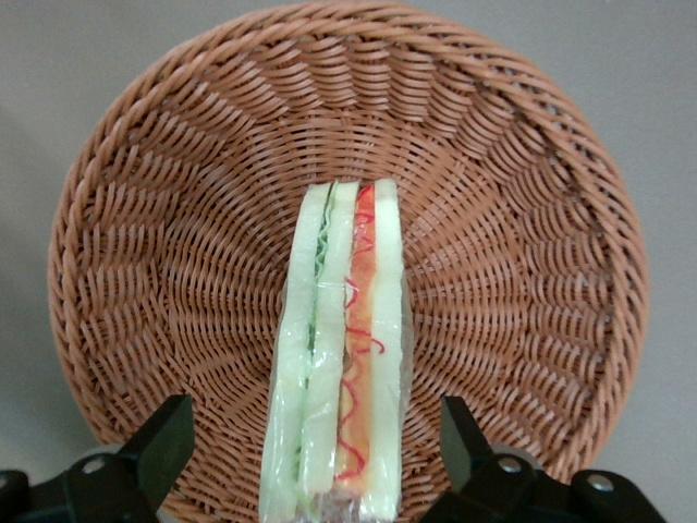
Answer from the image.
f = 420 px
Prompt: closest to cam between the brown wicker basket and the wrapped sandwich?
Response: the wrapped sandwich

